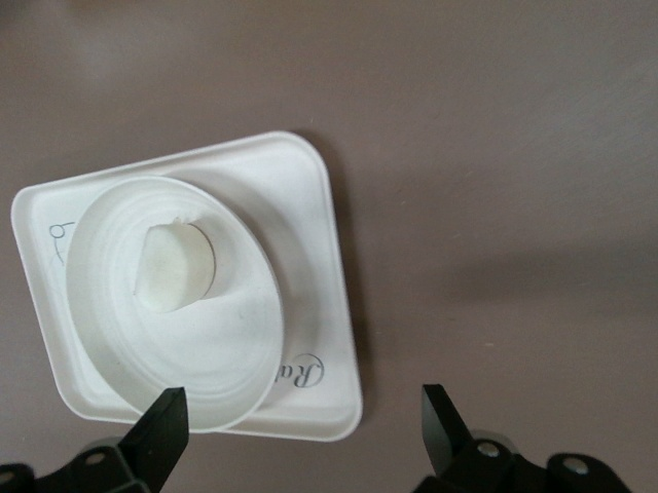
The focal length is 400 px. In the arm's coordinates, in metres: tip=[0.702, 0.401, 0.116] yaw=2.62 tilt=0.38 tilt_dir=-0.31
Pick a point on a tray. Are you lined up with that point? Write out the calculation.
Tray: pixel (307, 205)
Going straight down, the gripper lands at: (374, 306)
Offset right in the image ≈ -0.043 m
Offset up in the image ≈ 0.067 m
Image right, in the arm's axes = (cos(yaw), sin(yaw)) = (cos(2.62), sin(2.62)) = (-0.867, 0.498)
Image up, in the arm's axes = (-sin(yaw), cos(yaw)) = (-0.498, -0.867)
Move = offset right × image right + offset up × image up = -0.043 × (-0.867, 0.498) + 0.067 × (-0.498, -0.867) = (0.004, -0.080) m
New position = tip + move = (0.702, 0.401) + (0.004, -0.080) = (0.706, 0.321) m
Distance to move = √(0.004² + (-0.080)²) = 0.080 m
Lined up (within 0.02 m)? 0.080 ≥ 0.02, so no
